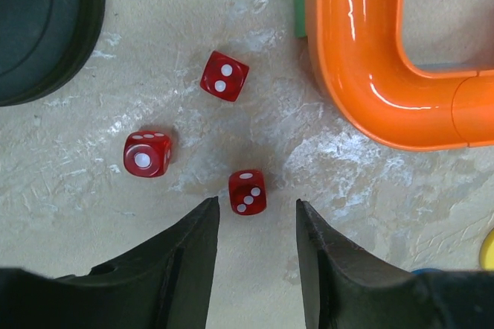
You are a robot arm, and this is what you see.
- Let's figure out how wide the red die at (224, 76) is. (in centimeters) Tell me briefly.
- About 1.8 cm.
- How far away from the viewer does the red die at (224, 76) sit in centimeters? Tell me briefly.
- 13.4 cm from the camera.
